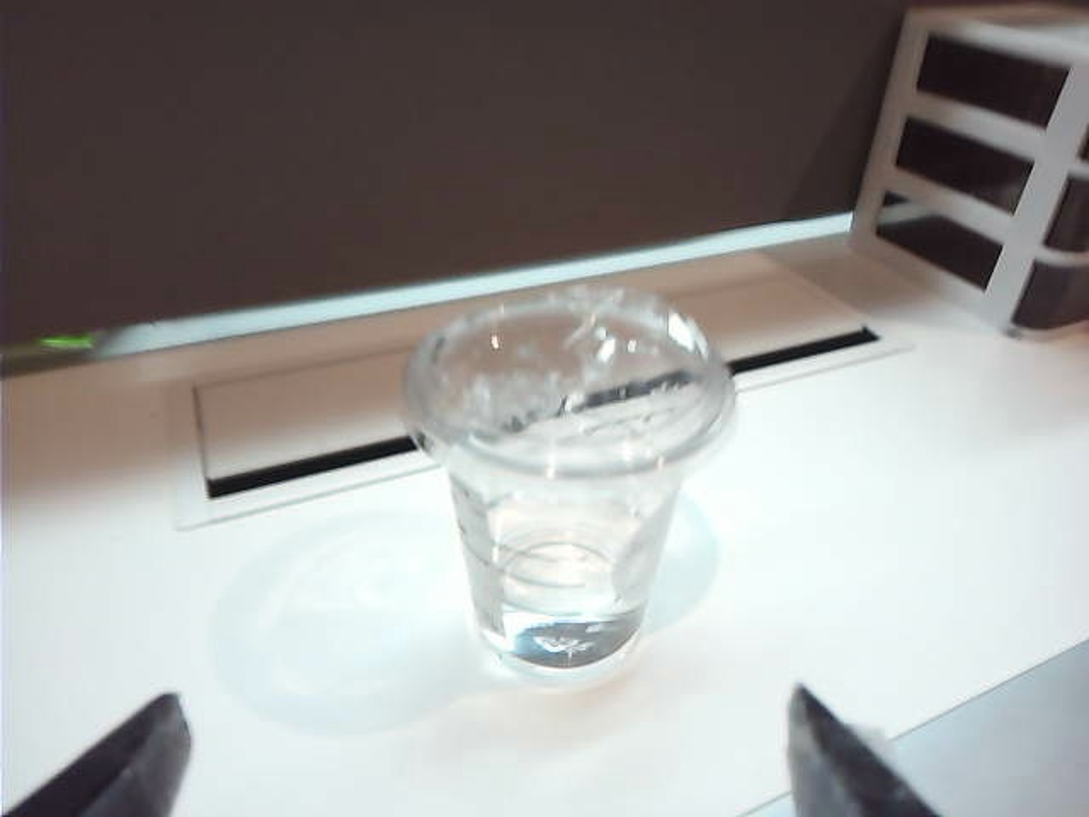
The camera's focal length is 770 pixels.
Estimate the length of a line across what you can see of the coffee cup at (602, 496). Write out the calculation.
Actual size ≈ 11.5 cm
Edge pixels: (533, 295), (644, 615)
Size in pixels = √((644 − 533)² + (615 − 295)²) = 339 px
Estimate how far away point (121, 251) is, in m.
0.374
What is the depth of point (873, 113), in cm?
51.4
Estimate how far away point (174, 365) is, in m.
0.414
